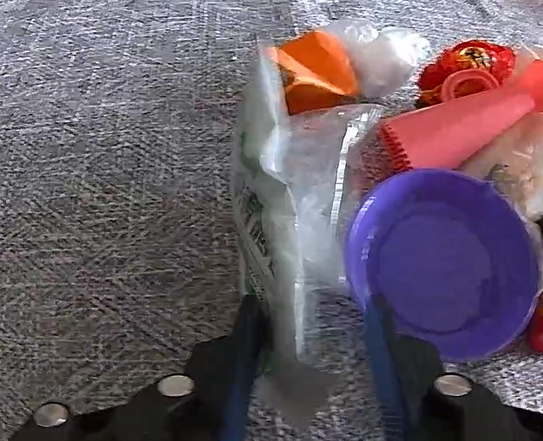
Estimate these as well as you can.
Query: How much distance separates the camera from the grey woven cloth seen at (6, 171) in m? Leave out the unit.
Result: 0.177
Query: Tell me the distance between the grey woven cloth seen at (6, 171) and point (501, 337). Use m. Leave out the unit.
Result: 0.227
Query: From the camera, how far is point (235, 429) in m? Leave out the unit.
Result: 0.075
